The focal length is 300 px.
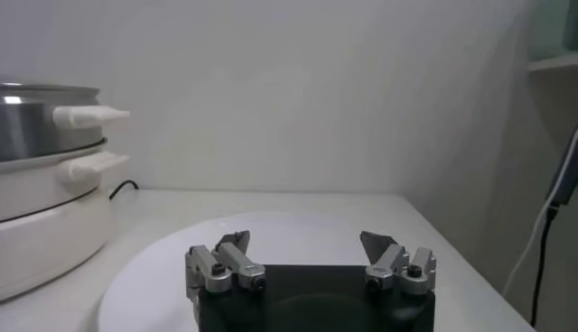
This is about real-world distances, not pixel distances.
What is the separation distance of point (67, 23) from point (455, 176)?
899mm

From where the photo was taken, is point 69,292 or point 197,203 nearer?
point 69,292

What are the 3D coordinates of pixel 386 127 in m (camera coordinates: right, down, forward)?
(0.204, -0.085, 0.636)

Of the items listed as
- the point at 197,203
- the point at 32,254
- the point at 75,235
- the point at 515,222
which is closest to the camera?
the point at 32,254

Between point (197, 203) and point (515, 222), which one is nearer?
point (197, 203)

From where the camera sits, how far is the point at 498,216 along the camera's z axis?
679 millimetres

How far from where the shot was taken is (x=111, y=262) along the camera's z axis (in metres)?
0.39

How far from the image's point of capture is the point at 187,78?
62.3 cm

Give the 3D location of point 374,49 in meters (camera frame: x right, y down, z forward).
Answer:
(0.167, -0.240, 0.599)

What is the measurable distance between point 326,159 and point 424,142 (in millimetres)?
217

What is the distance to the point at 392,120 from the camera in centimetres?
63.2

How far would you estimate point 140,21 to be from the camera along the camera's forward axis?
0.61 metres

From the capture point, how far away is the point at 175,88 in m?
0.63

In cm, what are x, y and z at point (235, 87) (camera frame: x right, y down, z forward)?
(-12.0, -16.7, 62.3)

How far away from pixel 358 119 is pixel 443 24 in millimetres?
248

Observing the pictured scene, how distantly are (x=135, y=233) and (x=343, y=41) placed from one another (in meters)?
0.52

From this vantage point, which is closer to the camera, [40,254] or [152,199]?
[40,254]

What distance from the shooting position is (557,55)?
561mm

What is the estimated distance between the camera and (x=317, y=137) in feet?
2.11

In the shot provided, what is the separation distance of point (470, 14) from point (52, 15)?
2.801ft

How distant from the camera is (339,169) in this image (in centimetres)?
65.9

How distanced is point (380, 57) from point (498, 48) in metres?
0.24

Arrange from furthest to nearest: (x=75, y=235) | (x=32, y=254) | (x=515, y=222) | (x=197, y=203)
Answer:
(x=515, y=222) → (x=197, y=203) → (x=75, y=235) → (x=32, y=254)
